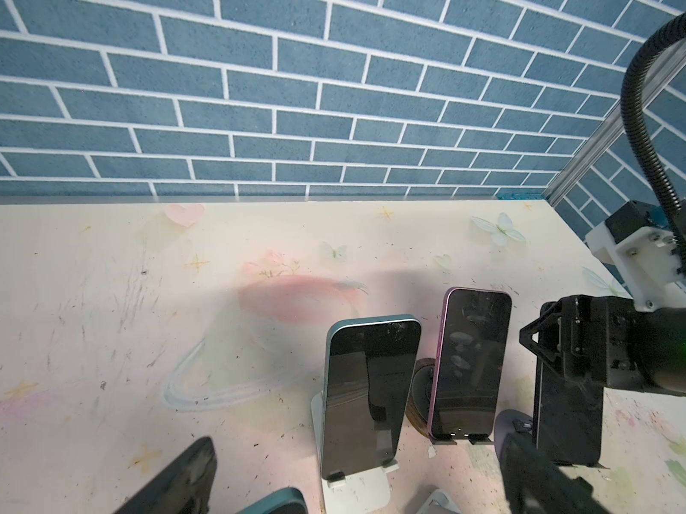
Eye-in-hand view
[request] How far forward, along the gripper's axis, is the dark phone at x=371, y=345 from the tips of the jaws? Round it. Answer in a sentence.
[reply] Along the gripper's pointing direction, the dark phone at x=371, y=345 lies ahead of the fingertips by 0.10 m.
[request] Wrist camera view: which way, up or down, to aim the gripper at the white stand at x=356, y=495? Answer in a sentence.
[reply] Pointing the TCP at the white stand at x=356, y=495 means moving it in the image down.
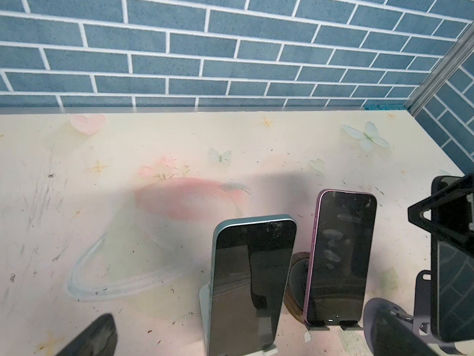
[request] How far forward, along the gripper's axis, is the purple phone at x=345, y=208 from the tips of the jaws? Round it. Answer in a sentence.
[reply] Along the gripper's pointing direction, the purple phone at x=345, y=208 lies ahead of the fingertips by 0.17 m.
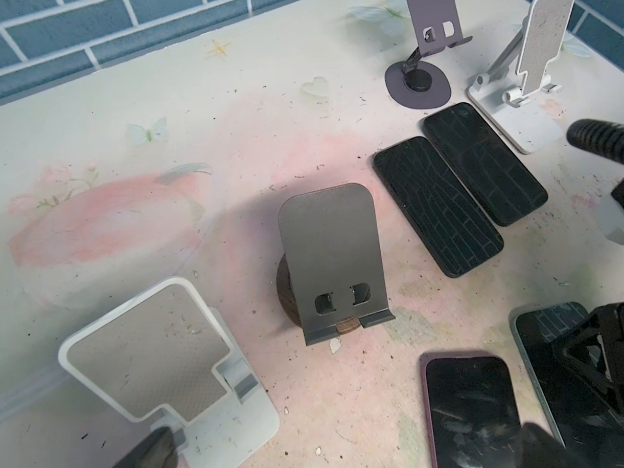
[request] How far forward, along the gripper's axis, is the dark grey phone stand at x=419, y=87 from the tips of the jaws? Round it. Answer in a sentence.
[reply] Along the gripper's pointing direction, the dark grey phone stand at x=419, y=87 lies ahead of the fingertips by 0.39 m.
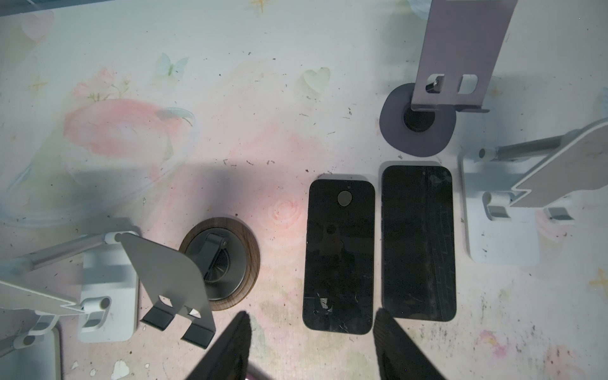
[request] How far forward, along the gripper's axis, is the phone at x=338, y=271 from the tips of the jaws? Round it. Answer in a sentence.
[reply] Along the gripper's pointing direction, the phone at x=338, y=271 lies ahead of the fingertips by 0.11 m.
